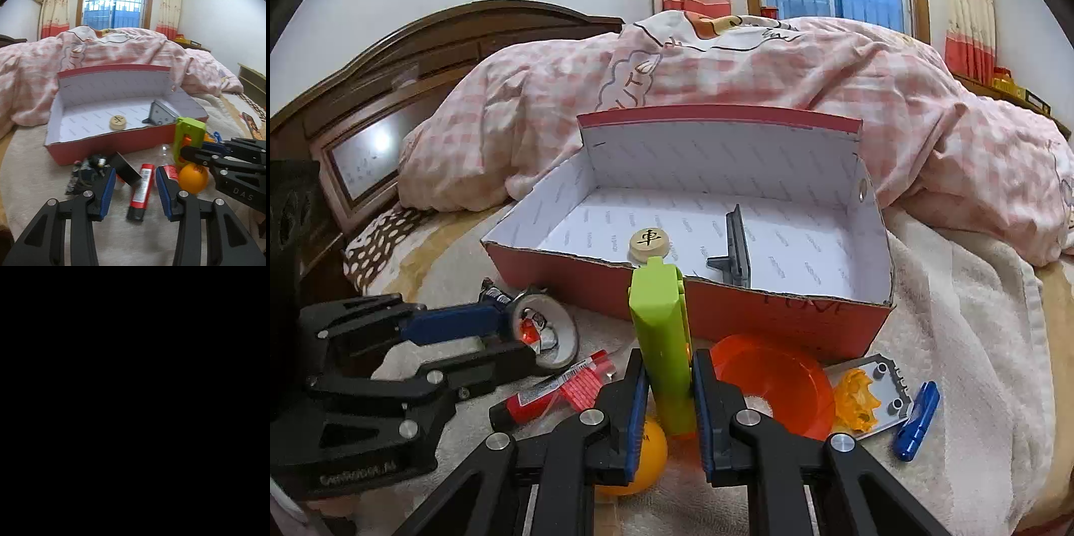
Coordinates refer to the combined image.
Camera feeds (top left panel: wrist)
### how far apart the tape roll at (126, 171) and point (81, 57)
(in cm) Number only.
29.3

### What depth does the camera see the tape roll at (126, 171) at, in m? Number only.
0.123

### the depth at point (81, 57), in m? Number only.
0.256

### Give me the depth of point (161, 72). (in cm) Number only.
28.9

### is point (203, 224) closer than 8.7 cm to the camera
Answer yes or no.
no

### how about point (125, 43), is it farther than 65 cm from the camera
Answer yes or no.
no

